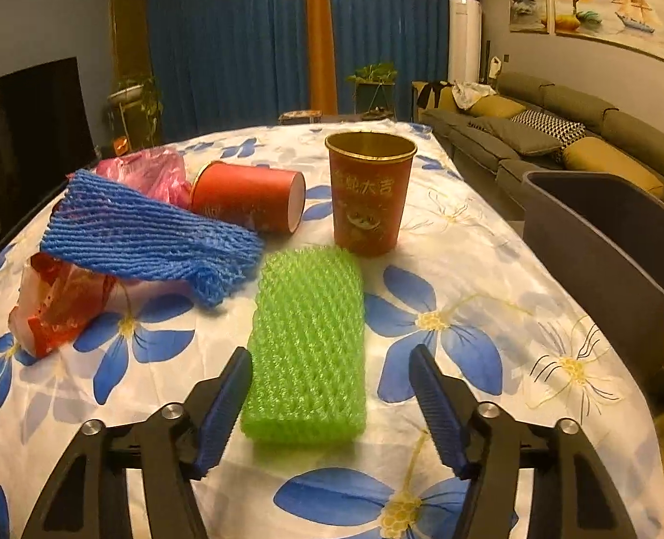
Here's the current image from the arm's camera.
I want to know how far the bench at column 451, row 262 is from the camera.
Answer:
21.6 centimetres
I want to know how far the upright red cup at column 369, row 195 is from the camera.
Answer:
18.7 centimetres
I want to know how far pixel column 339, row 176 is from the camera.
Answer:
18.8 centimetres
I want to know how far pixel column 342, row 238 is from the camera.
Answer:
22.4 centimetres
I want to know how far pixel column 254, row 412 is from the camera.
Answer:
10.4 centimetres
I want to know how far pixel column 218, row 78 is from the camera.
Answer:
252.5 centimetres
